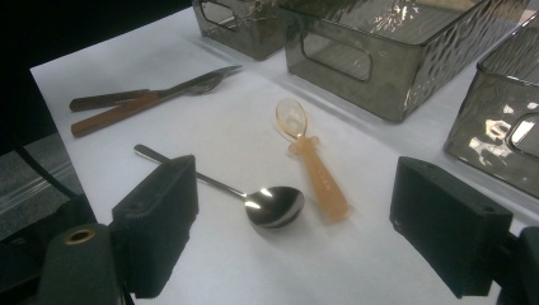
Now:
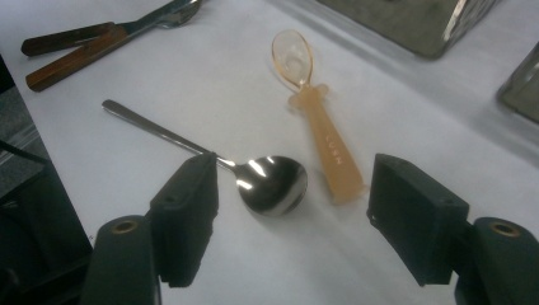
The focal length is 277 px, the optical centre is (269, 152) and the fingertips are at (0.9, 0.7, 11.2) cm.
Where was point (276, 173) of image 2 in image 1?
[279, 196]
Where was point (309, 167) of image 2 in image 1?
[305, 195]
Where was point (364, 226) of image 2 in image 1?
[350, 241]
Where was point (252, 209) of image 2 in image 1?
[256, 224]
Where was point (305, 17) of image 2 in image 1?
[301, 92]
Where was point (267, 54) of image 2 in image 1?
[271, 115]
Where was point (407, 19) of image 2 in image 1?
[376, 96]
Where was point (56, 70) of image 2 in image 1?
[97, 121]
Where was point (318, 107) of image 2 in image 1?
[312, 152]
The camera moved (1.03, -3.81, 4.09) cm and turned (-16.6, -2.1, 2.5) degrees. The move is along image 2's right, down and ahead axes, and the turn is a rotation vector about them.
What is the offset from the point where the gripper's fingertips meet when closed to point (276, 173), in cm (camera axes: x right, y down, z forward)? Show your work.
Match in image 1: (279, 196)
Lens distortion: small
Corrected for the turn = (279, 196) rotated by (16.6, 2.1, -2.5) degrees = (289, 114)
Shift in y = 114 − 173 = -59 px
Pixels from centre = 114 − 152 = -38 px
Depth = (focal length × move down − pixels from centre × move ahead) ÷ shift = (277 × (-3.81) − (-38) × 4.09) ÷ (-59) = (-1055.37 − (-155.42)) ÷ (-59) = -899.95 ÷ (-59) = 15.3 cm
Right of the camera = (x − centre x) × depth ÷ focal length = (276 − 269) × 15.3 ÷ 277 = 0.4 cm
Down from the camera = (y − centre y) × depth ÷ focal length = (173 − 152) × 15.3 ÷ 277 = 1.2 cm
Offset = (right, down, depth) − fingertips = (0.4, 1.2, 15.3) − (0.9, 0.7, 11.2) = (-0.5, 0.5, 4.1) cm
Would the fingertips close on that exact spot? no
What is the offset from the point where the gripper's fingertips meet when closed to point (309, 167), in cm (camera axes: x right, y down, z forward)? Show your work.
Match in image 1: (305, 195)
Lens distortion: small
Corrected for the turn = (305, 195) rotated by (16.6, 2.1, -2.5) degrees = (315, 112)
Shift in y = 112 − 167 = -55 px
Pixels from centre = 112 − 152 = -40 px
Depth = (focal length × move down − pixels from centre × move ahead) ÷ shift = (277 × (-3.81) − (-40) × 4.09) ÷ (-55) = (-1055.37 − (-163.6)) ÷ (-55) = -891.77 ÷ (-55) = 16.2 cm
Right of the camera = (x − centre x) × depth ÷ focal length = (309 − 269) × 16.2 ÷ 277 = 2.3 cm
Down from the camera = (y − centre y) × depth ÷ focal length = (167 − 152) × 16.2 ÷ 277 = 0.9 cm
Offset = (right, down, depth) − fingertips = (2.3, 0.9, 16.2) − (0.9, 0.7, 11.2) = (1.4, 0.2, 5.0) cm
Would the fingertips close on that exact spot? no
